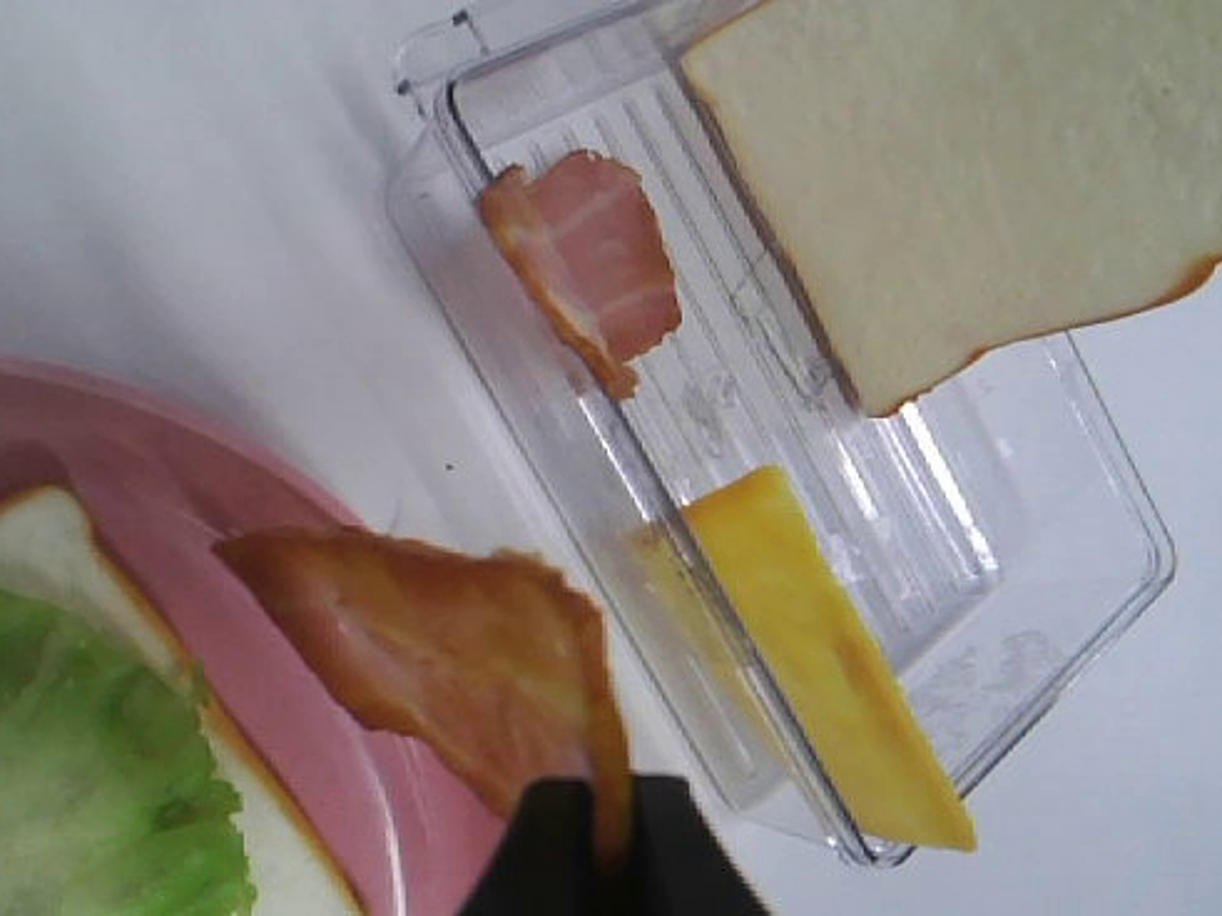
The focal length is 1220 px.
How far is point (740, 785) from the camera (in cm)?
30.0
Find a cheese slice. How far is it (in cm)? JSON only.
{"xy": [827, 660], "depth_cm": 23.4}
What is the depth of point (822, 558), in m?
0.224
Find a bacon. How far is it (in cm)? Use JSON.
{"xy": [578, 235], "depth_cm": 28.6}
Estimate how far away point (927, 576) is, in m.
0.343
